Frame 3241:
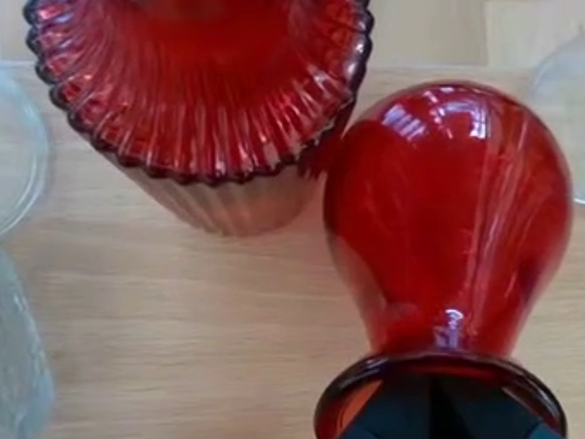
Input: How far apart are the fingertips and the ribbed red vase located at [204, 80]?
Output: approximately 6.6 centimeters
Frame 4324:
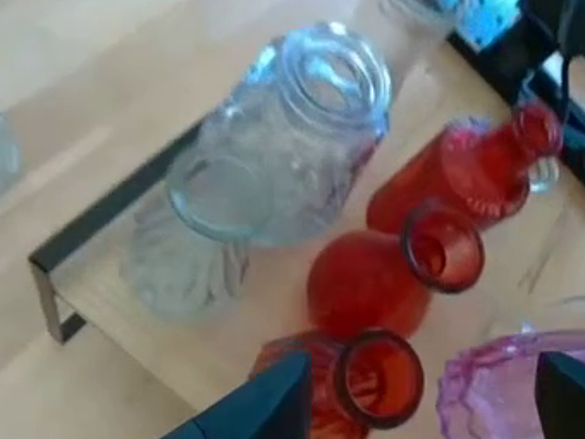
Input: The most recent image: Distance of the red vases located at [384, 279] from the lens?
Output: approximately 26.5 centimeters
